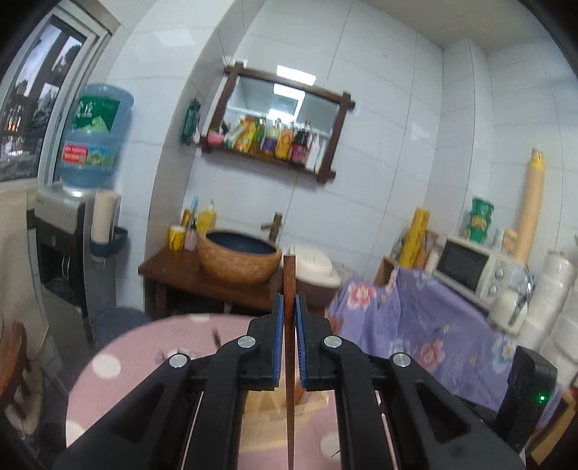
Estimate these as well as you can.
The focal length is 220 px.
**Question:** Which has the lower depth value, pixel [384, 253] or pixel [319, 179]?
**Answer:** pixel [319, 179]

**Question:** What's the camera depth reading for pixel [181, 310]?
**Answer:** 92.1 cm

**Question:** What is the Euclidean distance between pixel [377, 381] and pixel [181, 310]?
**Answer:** 104.8 cm

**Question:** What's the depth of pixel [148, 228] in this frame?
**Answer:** 78.0 cm

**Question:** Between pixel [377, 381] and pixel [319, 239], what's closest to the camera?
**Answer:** pixel [377, 381]

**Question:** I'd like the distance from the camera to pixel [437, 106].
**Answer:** 114.2 cm

